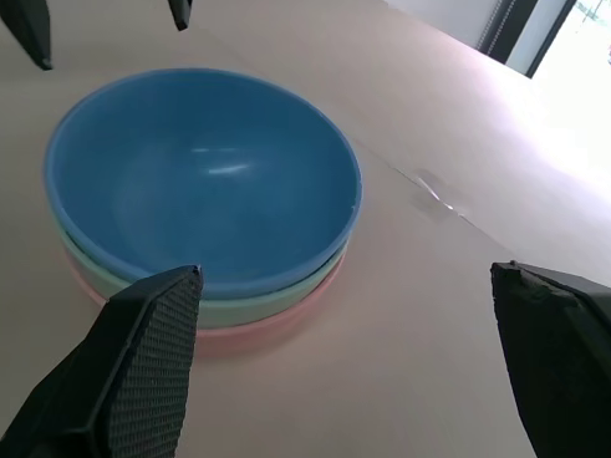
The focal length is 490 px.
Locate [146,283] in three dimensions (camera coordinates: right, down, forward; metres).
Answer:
(-0.028, 0.010, 0.087)

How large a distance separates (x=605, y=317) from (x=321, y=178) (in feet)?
0.691

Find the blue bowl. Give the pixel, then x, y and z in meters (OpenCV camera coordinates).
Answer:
[204, 178], at (-0.059, -0.029, 0.288)

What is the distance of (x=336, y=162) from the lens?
266 mm

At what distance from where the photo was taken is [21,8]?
182 millimetres

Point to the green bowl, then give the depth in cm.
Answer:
[285, 298], 20.6 cm

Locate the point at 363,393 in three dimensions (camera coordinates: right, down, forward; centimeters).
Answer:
(2.9, 8.1, 24.0)

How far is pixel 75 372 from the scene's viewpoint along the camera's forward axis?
0.208 ft

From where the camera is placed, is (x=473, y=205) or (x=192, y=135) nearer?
(x=192, y=135)

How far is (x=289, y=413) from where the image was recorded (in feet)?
0.731

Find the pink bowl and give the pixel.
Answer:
(271, 326)

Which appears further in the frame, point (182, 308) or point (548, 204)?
point (548, 204)

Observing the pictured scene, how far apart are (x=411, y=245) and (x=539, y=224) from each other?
13.4cm

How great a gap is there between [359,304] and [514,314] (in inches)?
7.62

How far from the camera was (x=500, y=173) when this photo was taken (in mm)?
447

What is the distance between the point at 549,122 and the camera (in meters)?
0.570

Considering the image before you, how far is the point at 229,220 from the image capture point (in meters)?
0.279

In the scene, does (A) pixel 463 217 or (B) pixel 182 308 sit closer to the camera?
(B) pixel 182 308

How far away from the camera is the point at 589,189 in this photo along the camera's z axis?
1.529 feet

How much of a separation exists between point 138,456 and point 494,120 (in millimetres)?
546
